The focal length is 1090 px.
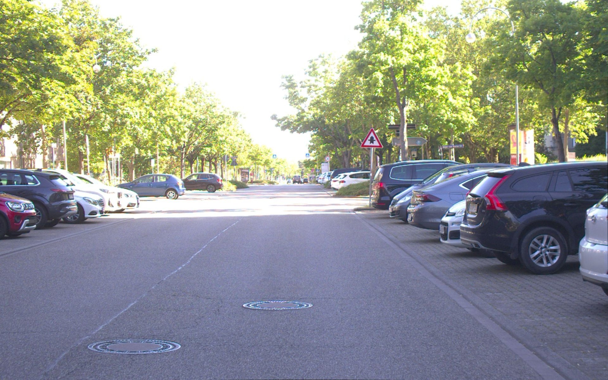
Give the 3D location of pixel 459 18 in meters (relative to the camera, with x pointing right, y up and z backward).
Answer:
(11.43, 12.15, -79.05)

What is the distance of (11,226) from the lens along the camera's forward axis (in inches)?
967

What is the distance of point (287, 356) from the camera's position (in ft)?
29.5

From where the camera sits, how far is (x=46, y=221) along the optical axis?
1004 inches

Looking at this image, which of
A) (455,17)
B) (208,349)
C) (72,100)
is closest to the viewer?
(208,349)

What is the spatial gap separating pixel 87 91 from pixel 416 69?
18.0 meters

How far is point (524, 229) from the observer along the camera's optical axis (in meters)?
14.8

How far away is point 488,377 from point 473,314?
3.52 metres

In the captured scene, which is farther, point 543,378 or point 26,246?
point 26,246

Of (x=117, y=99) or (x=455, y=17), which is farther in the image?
(x=455, y=17)

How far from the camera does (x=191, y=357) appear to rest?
891cm

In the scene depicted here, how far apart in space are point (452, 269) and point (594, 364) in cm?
817

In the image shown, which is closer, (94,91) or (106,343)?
(106,343)

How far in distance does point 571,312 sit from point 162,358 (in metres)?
4.78

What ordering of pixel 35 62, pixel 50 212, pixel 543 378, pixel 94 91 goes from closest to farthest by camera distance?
pixel 543 378, pixel 50 212, pixel 35 62, pixel 94 91

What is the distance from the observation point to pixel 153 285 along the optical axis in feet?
48.5

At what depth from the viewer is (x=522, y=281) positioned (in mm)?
14589

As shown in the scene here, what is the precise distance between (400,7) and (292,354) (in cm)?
3514

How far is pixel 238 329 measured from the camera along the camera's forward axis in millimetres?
10450

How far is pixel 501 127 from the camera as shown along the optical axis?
229 feet

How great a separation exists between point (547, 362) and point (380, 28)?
112ft

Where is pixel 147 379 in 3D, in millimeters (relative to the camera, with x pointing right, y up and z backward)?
(-1143, -1422, -8026)

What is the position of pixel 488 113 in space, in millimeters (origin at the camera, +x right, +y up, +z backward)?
(11064, 4300, -64241)
